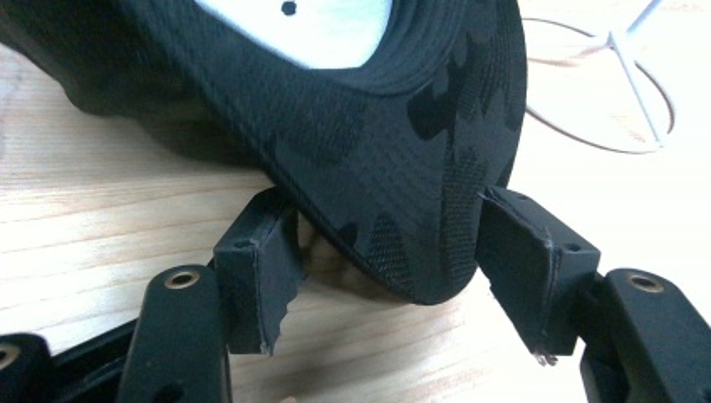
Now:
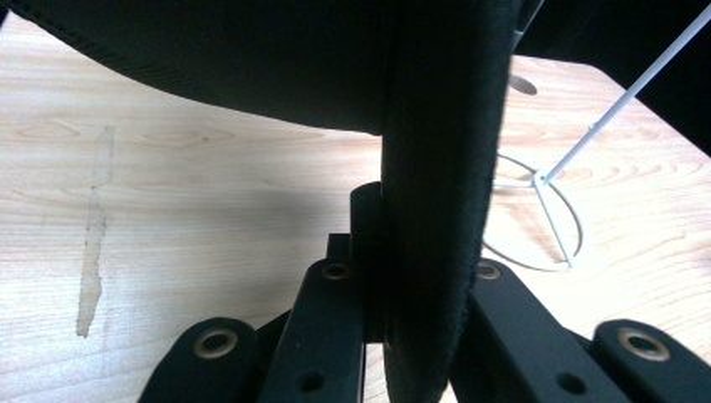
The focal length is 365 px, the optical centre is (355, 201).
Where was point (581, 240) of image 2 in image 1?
[676, 121]
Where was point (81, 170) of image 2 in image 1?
out of view
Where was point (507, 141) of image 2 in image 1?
[569, 12]
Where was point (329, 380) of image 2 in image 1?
on the gripper
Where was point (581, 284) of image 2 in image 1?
[679, 171]
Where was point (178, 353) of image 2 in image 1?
on the gripper
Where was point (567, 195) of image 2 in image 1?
[654, 70]
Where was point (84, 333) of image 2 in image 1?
out of view
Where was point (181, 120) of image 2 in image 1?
out of view
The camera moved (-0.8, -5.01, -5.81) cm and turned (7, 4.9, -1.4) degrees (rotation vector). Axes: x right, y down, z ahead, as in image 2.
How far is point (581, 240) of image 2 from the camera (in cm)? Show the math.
Match in image 1: (676, 121)
Lens distortion: small
Corrected for the turn = (676, 121) rotated by (-7, -4.9, 1.4) degrees = (621, 177)
Disparity in y = 177 - 240 = -63 px
Pixels from centre = 177 - 201 = -24 px
Depth = (focal length * move down - pixels from centre * move ahead) / disparity = (365 * (-5.01) - (-24) * (-5.81)) / (-63) = (-1828.65 - 139.44) / (-63) = -1968.09 / (-63) = 31.2 cm
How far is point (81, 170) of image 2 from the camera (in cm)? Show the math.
Match in image 1: out of view, so can't triangulate
Depth by eye ≈ 22.1 cm
